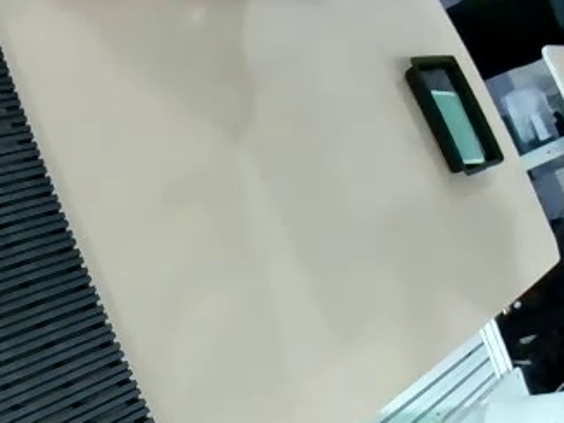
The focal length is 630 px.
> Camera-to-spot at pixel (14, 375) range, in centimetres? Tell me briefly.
It's roughly 39.8 centimeters from the lens.
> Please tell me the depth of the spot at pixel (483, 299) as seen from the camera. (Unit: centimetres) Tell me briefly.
That's 84.1 centimeters.
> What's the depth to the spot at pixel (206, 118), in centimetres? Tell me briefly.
Roughly 63.0 centimeters from the viewpoint.
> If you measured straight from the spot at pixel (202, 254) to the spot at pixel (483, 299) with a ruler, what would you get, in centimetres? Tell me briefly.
Somewhere around 45.6 centimeters.
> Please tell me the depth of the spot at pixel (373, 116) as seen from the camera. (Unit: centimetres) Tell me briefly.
About 81.9 centimeters.
